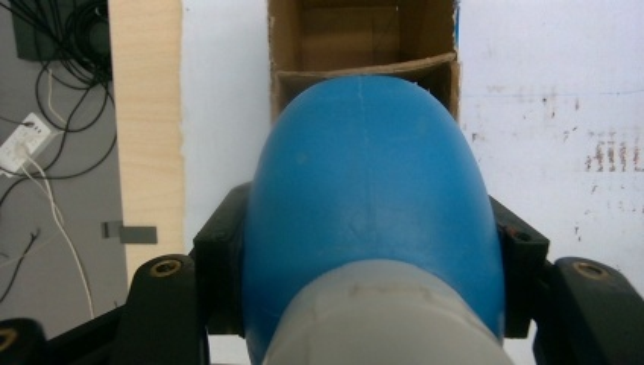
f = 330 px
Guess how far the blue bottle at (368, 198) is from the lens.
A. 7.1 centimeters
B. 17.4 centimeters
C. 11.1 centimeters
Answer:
A
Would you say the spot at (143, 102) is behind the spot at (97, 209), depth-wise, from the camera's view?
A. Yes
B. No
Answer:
B
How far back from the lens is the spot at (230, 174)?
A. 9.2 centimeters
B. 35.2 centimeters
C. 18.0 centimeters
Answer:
B
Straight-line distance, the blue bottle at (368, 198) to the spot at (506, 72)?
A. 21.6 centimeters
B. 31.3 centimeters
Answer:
B
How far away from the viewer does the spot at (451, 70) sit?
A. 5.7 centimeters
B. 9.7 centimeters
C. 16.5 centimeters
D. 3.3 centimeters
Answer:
C
